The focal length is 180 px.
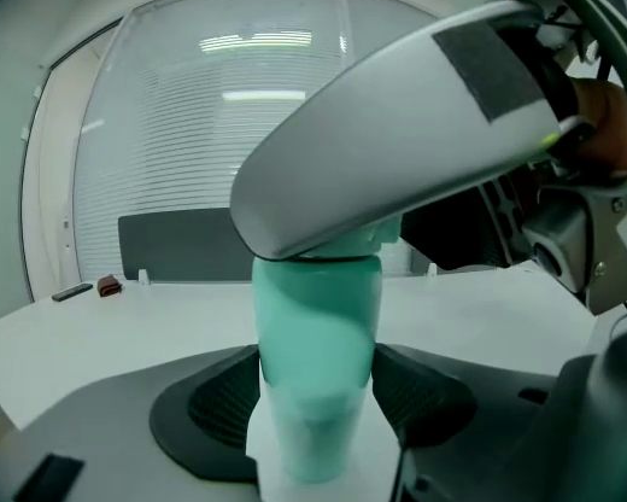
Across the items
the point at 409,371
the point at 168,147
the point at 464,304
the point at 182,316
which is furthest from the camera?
the point at 168,147

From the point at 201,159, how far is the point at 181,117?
0.21 metres

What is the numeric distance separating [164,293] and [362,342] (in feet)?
2.09

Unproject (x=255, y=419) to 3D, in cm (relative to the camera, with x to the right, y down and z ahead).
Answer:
(-6.5, 18.2, 14.8)

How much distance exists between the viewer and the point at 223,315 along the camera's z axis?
14.93 inches

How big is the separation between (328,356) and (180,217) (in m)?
0.66

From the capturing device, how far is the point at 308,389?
0.07 m

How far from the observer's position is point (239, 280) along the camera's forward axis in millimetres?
590

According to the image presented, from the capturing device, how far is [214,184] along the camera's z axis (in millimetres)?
563

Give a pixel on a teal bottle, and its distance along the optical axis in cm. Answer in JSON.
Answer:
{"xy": [317, 351], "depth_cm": 6.5}

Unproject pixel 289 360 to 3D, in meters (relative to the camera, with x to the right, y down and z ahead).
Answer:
(-0.010, 0.045, 0.068)

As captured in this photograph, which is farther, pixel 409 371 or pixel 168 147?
pixel 168 147

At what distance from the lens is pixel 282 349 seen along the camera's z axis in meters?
0.07

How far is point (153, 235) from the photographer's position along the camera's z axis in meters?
0.52

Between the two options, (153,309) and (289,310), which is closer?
(289,310)

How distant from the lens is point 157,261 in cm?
53.4

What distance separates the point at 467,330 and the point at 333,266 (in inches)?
16.37

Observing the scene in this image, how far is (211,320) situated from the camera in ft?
1.16
